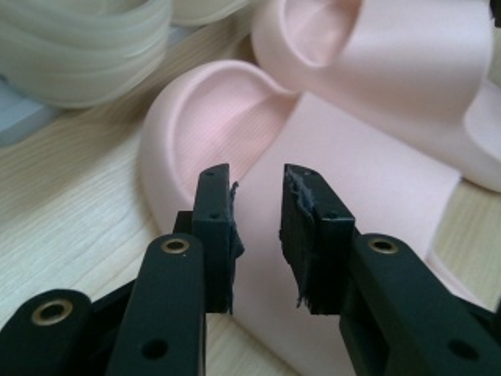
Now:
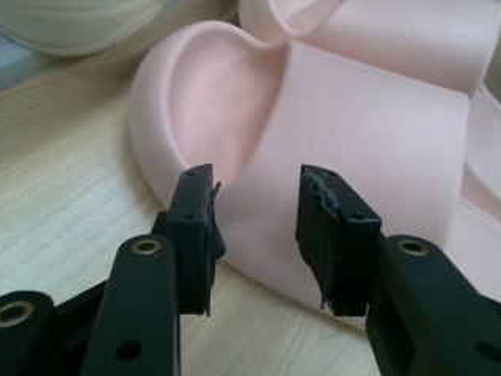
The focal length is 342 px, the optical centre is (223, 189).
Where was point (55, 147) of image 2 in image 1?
[69, 194]
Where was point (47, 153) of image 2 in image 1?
[62, 201]
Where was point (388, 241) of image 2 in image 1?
on the gripper
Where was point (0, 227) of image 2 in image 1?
[22, 277]
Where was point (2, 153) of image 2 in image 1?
[20, 204]
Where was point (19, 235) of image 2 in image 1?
[40, 283]
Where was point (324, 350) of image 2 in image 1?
out of view
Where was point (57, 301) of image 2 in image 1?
hidden
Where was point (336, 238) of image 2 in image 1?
on the gripper
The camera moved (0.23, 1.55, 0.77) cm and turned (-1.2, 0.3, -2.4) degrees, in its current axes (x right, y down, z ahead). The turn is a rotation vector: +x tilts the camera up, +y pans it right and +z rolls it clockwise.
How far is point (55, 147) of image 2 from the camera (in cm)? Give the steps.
In image 1: (69, 194)
Lens distortion: small
With the camera's turn undone = (69, 194) rotated by (1.2, -0.3, 2.4) degrees = (67, 180)
Disparity in y = 180 - 147 = 33 px
Pixels from centre = 180 - 189 = -9 px
Depth = (focal length * move down - pixels from centre * move ahead) / disparity = (342 * 1.55 - (-9) * 0.77) / 33 = (530.1 - (-6.93)) / 33 = 537.03 / 33 = 16.3 cm
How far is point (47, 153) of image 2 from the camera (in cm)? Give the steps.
In image 1: (62, 201)
Lens distortion: small
With the camera's turn undone = (62, 201) rotated by (1.2, -0.3, 2.4) degrees = (60, 187)
Disparity in y = 187 - 153 = 34 px
Pixels from centre = 187 - 189 = -2 px
Depth = (focal length * move down - pixels from centre * move ahead) / disparity = (342 * 1.55 - (-2) * 0.77) / 34 = (530.1 - (-1.54)) / 34 = 531.64 / 34 = 15.6 cm
